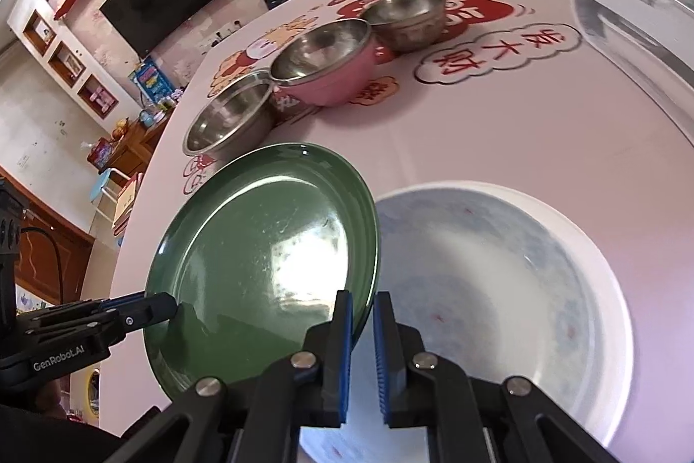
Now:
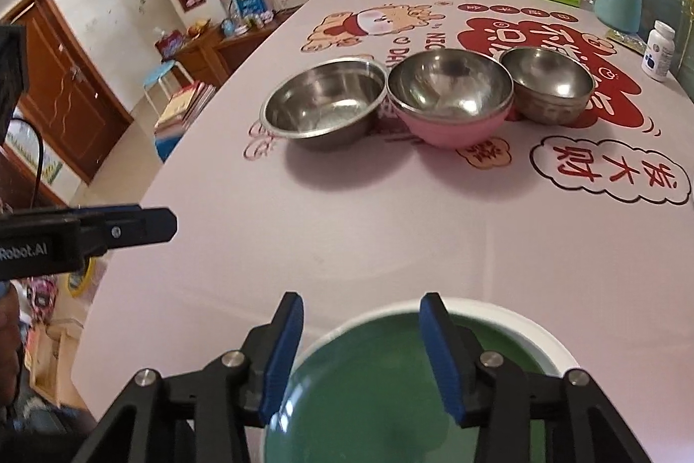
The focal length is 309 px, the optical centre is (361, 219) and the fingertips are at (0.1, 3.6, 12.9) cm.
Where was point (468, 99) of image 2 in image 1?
[342, 57]
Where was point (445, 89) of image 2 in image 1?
[322, 61]
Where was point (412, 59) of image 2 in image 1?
[285, 50]
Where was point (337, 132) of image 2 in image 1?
[244, 129]
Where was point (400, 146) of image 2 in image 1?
[304, 121]
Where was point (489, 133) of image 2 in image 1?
[366, 70]
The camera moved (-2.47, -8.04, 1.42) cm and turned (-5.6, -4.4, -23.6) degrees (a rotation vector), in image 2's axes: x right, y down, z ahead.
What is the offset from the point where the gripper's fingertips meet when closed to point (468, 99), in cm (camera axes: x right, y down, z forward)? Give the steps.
Match in image 1: (342, 57)
Lens distortion: too large to triangulate
Depth: about 27.8 cm
Right of the camera: about 10.7 cm
Down from the camera: about -12.0 cm
Offset = (right, down, depth) - fingertips = (10.7, -12.0, 27.8) - (0.1, 3.6, 12.9) = (10.6, -15.6, 14.9) cm
If I closed now, would that point be between the fingertips? no
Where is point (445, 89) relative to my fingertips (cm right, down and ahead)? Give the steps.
Match in image 1: (322, 61)
Lens distortion: too large to triangulate
Depth: about 28.7 cm
Right of the camera: about 8.6 cm
Down from the camera: about -13.3 cm
Offset = (right, down, depth) - fingertips = (8.6, -13.3, 28.7) - (0.1, 3.6, 12.9) = (8.5, -16.9, 15.8) cm
If I closed now, would that point be between the fingertips? no
